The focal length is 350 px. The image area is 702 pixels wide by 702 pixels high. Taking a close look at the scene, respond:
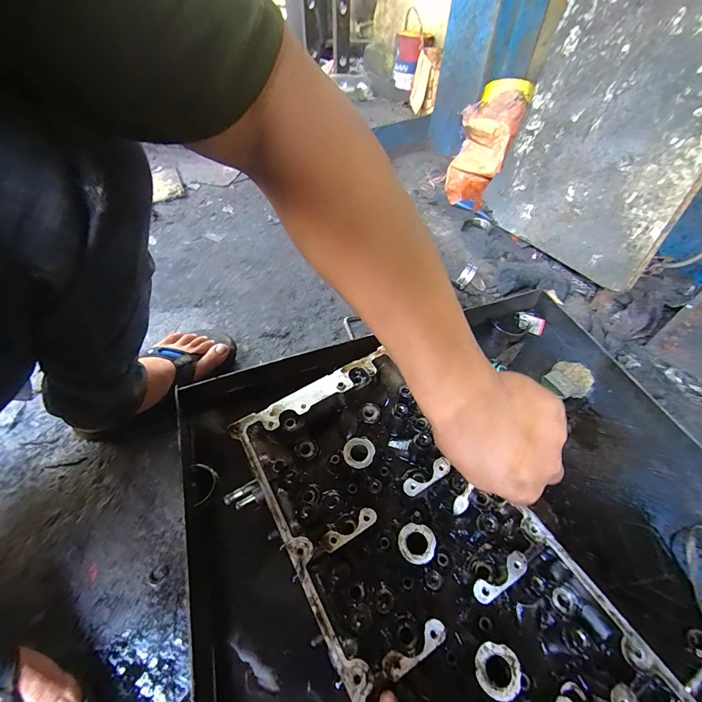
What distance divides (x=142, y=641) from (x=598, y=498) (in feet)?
1.945

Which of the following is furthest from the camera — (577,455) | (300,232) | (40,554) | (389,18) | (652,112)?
(389,18)

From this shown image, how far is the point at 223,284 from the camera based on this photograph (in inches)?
30.17

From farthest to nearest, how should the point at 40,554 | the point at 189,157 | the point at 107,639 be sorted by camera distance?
1. the point at 189,157
2. the point at 40,554
3. the point at 107,639

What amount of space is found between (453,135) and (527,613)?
118.1cm

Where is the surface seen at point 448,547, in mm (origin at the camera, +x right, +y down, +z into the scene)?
(104, 209, 376)

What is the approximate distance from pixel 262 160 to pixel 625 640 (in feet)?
1.497

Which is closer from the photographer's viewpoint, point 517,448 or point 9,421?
point 517,448

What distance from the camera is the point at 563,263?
0.784 metres

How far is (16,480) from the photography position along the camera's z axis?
50.2cm

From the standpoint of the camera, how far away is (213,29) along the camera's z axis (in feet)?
0.549

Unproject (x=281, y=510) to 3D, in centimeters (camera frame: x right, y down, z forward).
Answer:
(-7.2, 16.7, 36.9)

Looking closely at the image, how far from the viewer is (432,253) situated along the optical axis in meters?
0.229

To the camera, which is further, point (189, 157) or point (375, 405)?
point (189, 157)

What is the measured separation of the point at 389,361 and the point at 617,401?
0.408m

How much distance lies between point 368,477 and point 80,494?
0.408 metres

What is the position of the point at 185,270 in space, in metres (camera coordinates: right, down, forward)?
(-0.373, -0.181, 0.794)

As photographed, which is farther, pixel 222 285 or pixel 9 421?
pixel 222 285

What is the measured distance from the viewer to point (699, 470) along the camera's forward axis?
498mm

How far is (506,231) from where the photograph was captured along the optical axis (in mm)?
904

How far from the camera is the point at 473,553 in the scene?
0.369 m

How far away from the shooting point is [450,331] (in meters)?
0.229

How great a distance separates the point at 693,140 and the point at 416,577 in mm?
760
